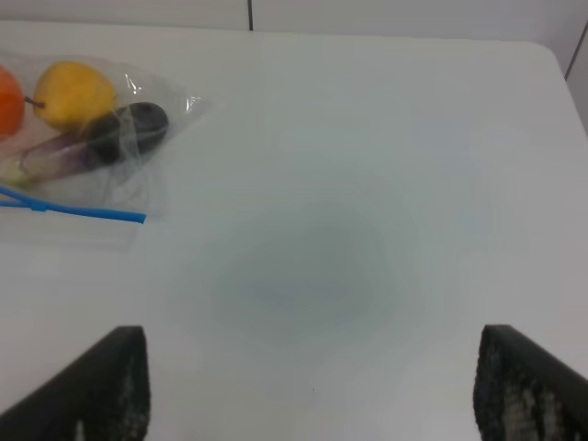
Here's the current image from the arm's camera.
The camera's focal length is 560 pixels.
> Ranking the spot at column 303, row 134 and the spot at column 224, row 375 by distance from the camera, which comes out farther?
Depth comparison of the spot at column 303, row 134 and the spot at column 224, row 375: the farther is the spot at column 303, row 134.
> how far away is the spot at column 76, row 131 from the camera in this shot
The image puts the spot at column 76, row 131 at a depth of 52.0 centimetres.
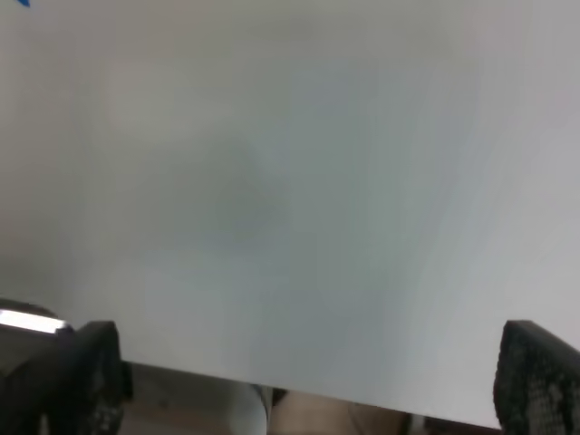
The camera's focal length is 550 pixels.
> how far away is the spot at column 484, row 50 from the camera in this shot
The image puts the spot at column 484, row 50 at a depth of 32.9 centimetres.
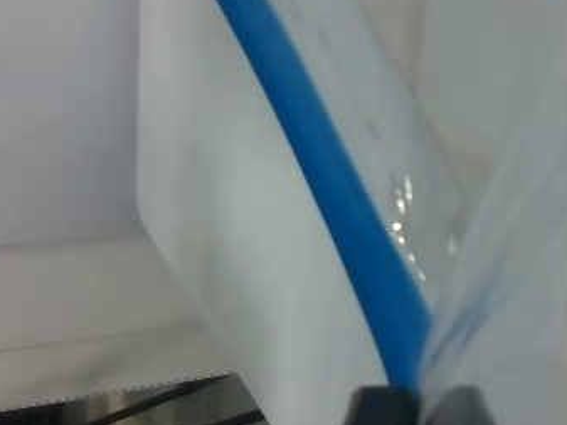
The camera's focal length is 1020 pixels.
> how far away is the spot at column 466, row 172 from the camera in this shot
The image puts the spot at column 466, row 172 at a depth of 38.2 centimetres.
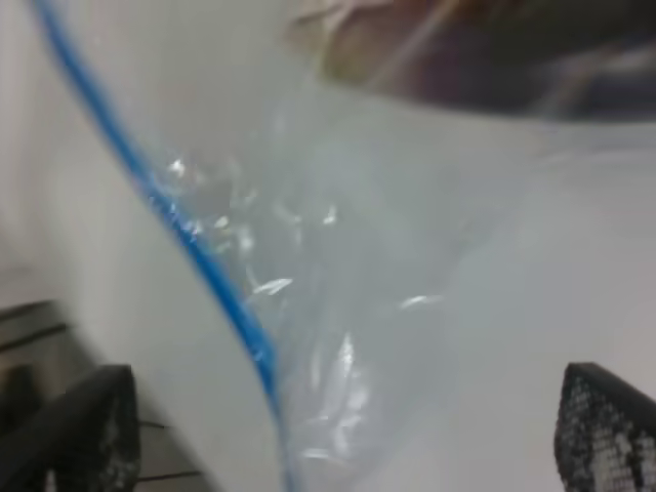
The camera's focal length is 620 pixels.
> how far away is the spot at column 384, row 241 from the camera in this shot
The image puts the spot at column 384, row 241 at a depth of 29.8 centimetres.
